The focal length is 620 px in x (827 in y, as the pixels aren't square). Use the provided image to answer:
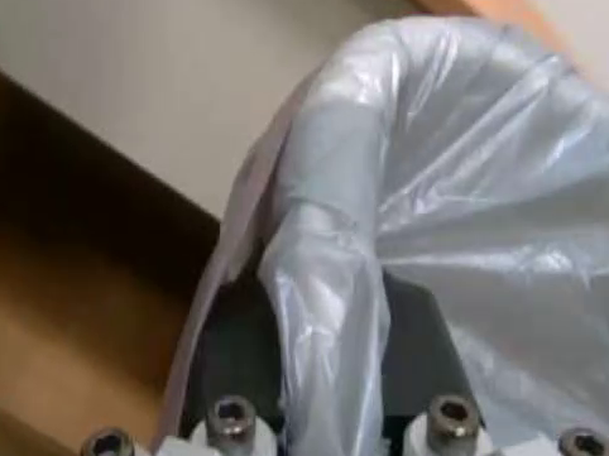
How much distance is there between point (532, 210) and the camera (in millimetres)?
149

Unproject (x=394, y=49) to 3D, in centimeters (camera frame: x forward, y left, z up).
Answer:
(12.2, -1.7, 2.6)

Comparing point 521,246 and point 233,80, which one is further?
point 233,80

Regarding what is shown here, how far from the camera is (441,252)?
0.149 m

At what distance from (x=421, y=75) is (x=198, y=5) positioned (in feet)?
0.746

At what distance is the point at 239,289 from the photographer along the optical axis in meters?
0.120

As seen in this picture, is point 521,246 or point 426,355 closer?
point 426,355

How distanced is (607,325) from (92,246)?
0.541m

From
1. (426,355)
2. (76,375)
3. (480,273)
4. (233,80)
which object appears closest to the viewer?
(426,355)

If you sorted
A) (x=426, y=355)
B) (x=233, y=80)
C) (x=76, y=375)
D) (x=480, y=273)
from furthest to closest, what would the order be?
(x=76, y=375) → (x=233, y=80) → (x=480, y=273) → (x=426, y=355)

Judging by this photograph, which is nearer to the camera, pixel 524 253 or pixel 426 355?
pixel 426 355

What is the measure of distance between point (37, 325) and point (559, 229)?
0.477 metres

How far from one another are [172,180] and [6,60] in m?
0.107

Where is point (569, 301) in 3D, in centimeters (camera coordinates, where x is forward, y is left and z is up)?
(15.9, -6.5, -1.4)

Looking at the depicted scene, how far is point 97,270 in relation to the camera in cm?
60.3

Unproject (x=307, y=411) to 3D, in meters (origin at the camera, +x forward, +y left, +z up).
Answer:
(0.096, 0.000, -0.022)

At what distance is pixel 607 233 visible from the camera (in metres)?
0.155

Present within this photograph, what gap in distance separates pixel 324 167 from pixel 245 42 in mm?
242

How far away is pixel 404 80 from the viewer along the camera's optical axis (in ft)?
0.407

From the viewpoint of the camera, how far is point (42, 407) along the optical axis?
480 millimetres

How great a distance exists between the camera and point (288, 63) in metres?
0.341

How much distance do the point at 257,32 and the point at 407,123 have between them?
21.6cm

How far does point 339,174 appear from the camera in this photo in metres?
0.107
